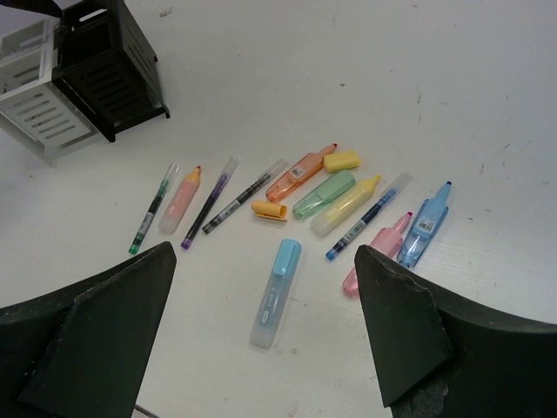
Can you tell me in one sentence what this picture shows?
A gripper's two dark fingers reach over a pale surface scattered with colourful pens and highlighters, with a black and a white slotted container in the top left corner.
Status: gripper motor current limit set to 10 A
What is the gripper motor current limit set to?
10 A
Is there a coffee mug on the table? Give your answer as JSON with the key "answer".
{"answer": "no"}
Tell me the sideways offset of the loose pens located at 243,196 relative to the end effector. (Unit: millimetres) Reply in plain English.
41 mm left.
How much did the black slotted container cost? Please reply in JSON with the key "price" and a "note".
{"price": null, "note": "The photo doesn't show what the container cost, so I can't tell."}
